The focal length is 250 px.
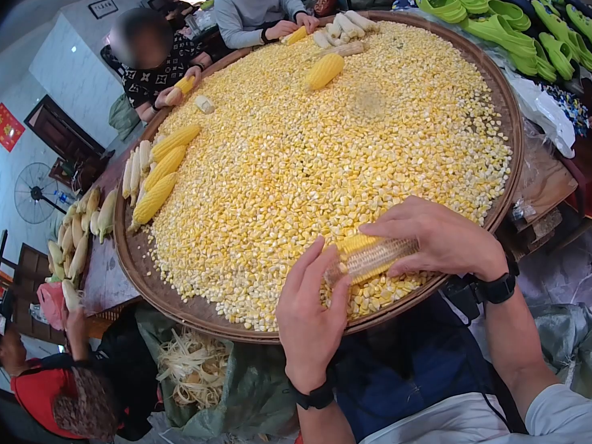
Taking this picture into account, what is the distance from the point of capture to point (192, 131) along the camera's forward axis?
688mm

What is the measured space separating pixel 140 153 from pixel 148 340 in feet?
2.16

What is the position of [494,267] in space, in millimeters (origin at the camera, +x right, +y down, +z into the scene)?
(222, 53, 208)

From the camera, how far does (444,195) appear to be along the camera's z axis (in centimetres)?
35.2

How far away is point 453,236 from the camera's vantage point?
23.3 cm

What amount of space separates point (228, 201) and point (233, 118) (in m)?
0.28

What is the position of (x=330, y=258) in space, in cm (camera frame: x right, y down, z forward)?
(4.1, 4.5, 29.8)

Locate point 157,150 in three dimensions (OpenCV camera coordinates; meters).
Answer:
(-0.429, -0.215, 0.652)

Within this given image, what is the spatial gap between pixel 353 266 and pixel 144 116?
119.1cm

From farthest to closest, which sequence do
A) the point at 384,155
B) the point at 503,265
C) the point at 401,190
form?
1. the point at 384,155
2. the point at 401,190
3. the point at 503,265

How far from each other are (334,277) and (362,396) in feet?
0.97

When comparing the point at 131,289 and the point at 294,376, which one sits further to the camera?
the point at 131,289

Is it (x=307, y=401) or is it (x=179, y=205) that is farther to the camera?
(x=179, y=205)

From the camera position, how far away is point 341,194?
42.2 centimetres

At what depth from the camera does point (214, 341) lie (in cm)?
70.2

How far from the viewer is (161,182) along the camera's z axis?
62.1 centimetres

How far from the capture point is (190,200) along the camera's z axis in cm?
57.3

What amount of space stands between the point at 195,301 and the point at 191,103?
2.465 feet

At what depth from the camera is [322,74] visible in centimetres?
55.2

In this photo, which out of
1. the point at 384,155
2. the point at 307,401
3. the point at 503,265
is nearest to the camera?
the point at 503,265

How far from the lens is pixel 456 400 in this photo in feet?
0.94

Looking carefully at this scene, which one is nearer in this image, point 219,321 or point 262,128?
point 219,321

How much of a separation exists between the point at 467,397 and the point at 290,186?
54.3cm
